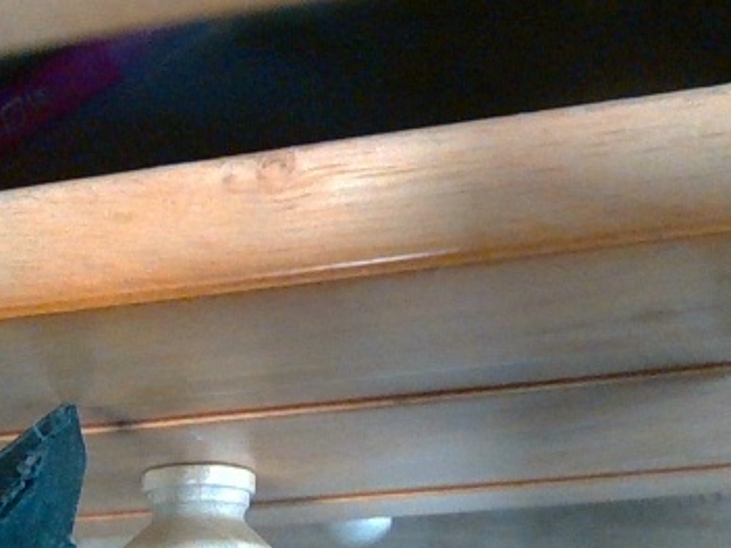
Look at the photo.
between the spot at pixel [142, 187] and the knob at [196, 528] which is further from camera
It's the knob at [196, 528].
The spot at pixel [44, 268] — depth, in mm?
It's about 76 millimetres away.
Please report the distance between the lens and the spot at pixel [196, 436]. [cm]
Depth: 11.4 centimetres.
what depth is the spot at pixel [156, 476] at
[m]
0.124 metres or so.
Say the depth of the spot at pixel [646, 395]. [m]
About 0.104 metres.
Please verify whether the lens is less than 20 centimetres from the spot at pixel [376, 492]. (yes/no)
yes
